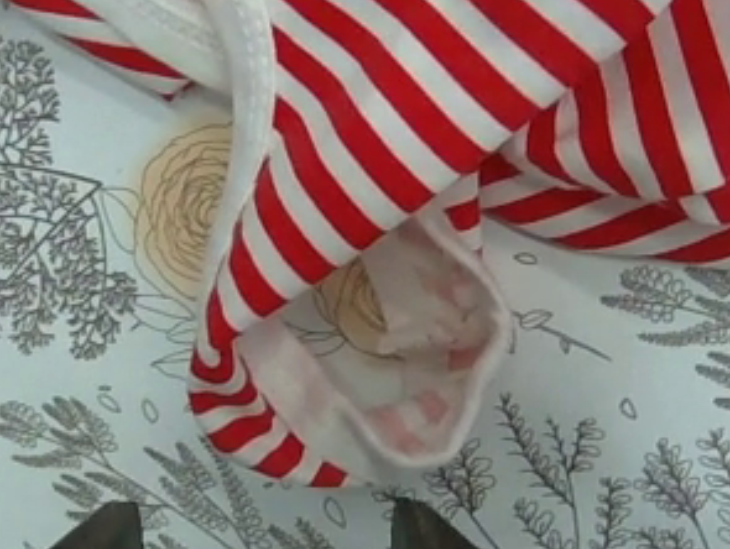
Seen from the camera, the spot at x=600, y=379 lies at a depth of 198 mm.
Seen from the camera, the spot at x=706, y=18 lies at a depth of 161 mm.
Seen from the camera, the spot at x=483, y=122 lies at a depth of 146 mm.
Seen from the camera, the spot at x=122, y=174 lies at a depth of 218 mm.
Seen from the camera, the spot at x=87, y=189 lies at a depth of 219 mm.
